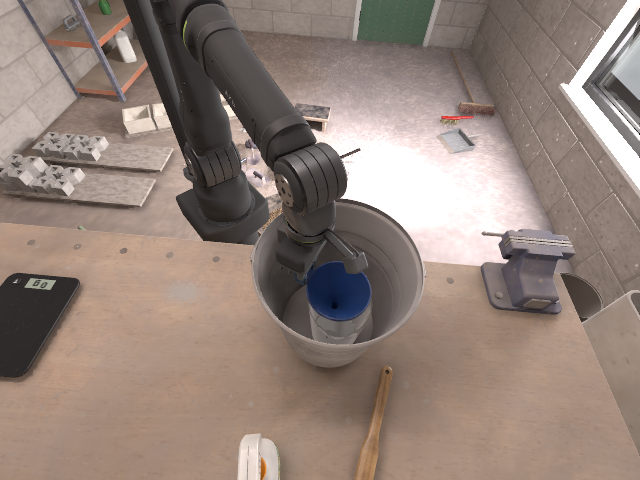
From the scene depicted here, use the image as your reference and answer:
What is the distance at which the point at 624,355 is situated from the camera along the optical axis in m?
0.802

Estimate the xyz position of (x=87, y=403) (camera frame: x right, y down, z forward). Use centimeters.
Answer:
(-44.4, 31.2, 59.0)

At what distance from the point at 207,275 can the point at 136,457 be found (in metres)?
0.371

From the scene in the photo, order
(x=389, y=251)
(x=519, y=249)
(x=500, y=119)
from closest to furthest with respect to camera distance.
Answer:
(x=389, y=251) < (x=519, y=249) < (x=500, y=119)

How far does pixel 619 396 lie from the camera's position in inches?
31.86

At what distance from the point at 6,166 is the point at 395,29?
3.833m

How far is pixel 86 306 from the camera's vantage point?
70.2 cm

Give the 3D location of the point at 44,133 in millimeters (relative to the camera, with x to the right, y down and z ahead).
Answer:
(-2158, -834, 2418)

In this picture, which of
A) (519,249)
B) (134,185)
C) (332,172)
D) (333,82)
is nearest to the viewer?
(332,172)

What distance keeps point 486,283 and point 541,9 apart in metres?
2.825

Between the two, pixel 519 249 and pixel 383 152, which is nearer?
pixel 519 249

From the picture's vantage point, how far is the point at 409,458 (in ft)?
1.843

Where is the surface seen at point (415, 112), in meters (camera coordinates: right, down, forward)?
(0.877, -1.171, 2.834)

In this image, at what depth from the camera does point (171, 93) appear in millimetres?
782

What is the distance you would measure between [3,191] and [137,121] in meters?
0.958

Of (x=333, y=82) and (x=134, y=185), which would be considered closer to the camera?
(x=134, y=185)

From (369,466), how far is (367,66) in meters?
3.615

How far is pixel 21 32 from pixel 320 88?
7.474ft

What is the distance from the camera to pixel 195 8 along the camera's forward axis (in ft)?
1.305

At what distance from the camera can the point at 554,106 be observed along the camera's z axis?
2164mm

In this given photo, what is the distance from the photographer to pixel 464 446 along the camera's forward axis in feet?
1.892

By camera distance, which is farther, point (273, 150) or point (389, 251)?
point (389, 251)

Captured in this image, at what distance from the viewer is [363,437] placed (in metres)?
0.578
